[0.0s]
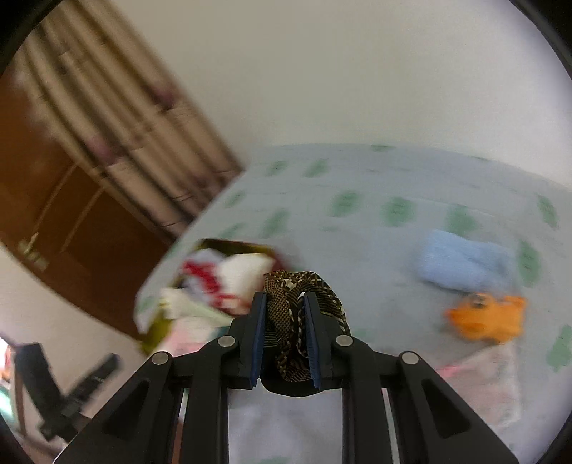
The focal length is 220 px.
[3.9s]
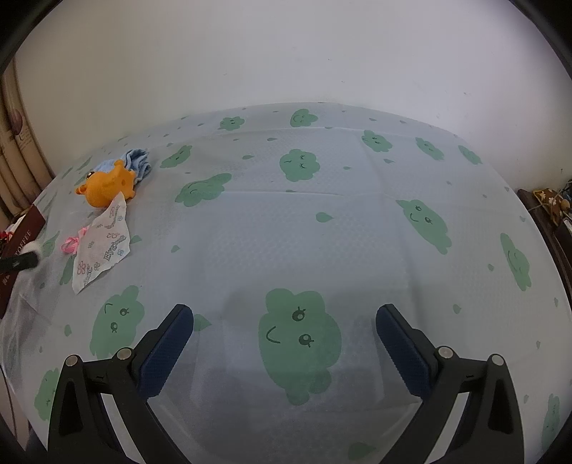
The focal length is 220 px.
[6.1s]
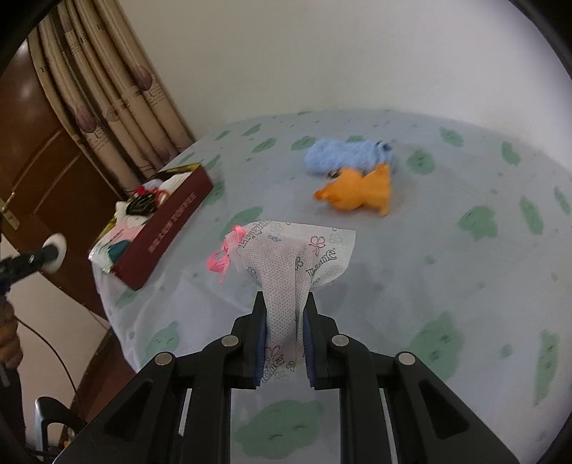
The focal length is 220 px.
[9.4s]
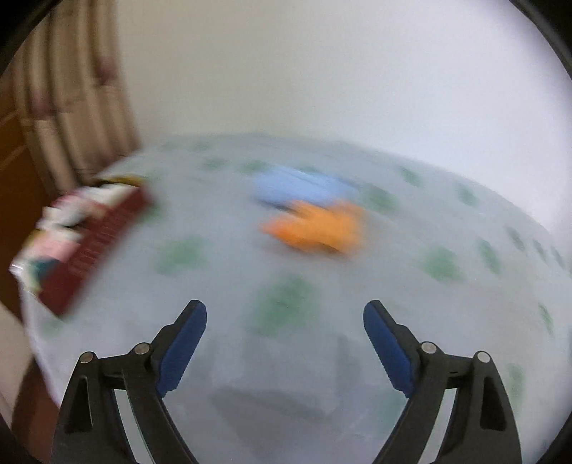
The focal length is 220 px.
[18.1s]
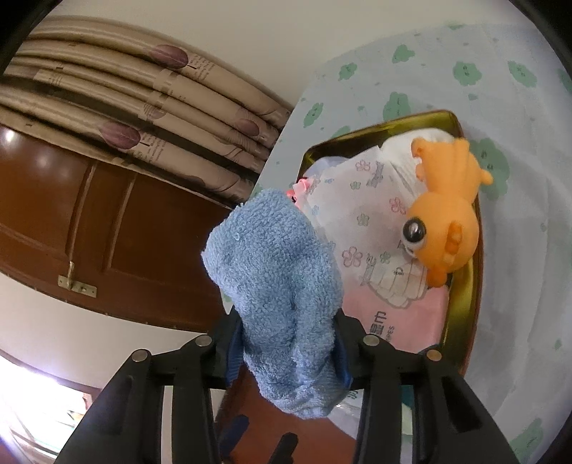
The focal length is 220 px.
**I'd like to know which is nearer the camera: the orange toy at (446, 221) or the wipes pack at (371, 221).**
the orange toy

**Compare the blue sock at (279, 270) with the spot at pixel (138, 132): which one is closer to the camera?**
the blue sock at (279, 270)

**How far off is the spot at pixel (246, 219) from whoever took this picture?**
about 10.2 cm

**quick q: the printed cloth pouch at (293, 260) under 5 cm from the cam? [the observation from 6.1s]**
no

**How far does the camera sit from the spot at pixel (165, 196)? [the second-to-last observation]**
about 31.2 cm

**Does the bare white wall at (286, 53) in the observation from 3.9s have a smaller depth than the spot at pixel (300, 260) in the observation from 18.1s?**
no

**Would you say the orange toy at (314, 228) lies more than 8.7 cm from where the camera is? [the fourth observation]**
yes

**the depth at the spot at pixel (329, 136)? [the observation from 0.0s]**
about 47.5 cm

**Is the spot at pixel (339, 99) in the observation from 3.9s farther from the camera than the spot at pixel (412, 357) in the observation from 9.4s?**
yes

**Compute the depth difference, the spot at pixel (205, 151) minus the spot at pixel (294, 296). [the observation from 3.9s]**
about 14.3 cm

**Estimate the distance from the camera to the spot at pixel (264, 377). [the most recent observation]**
about 9.0 cm

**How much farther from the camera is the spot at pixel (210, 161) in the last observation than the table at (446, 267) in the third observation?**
48.6 cm

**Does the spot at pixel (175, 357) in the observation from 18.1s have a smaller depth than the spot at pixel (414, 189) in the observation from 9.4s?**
yes

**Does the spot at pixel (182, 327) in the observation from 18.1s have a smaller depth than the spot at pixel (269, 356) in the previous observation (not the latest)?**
no

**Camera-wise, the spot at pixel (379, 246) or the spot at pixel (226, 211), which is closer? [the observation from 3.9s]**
the spot at pixel (379, 246)

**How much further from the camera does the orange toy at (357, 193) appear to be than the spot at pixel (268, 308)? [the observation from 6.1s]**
about 11.0 cm

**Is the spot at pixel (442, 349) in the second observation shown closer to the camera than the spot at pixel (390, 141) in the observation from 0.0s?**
yes

